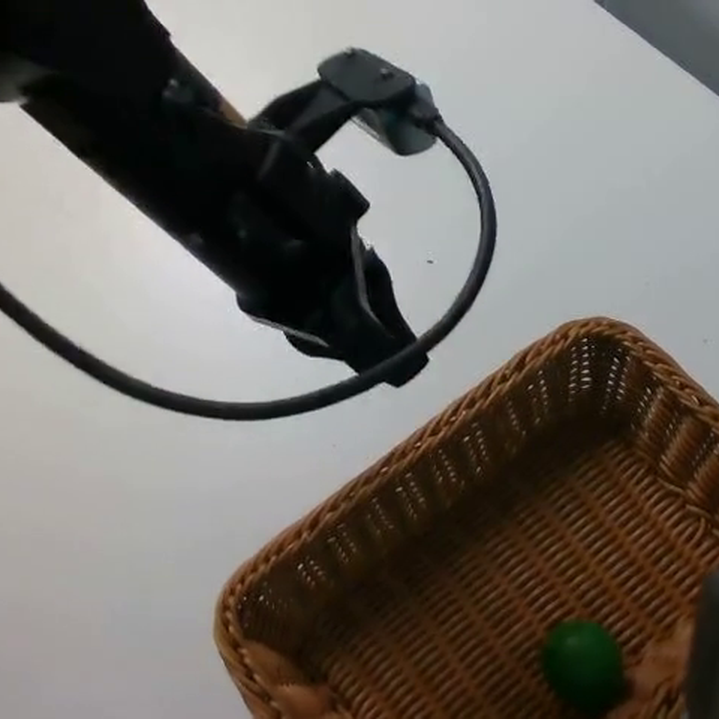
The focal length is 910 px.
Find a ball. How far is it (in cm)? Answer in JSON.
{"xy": [583, 662], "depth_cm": 45.6}
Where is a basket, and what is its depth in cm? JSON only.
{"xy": [415, 457], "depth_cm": 50.2}
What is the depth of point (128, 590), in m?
0.543
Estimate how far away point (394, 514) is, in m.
0.518
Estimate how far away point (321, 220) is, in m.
0.358
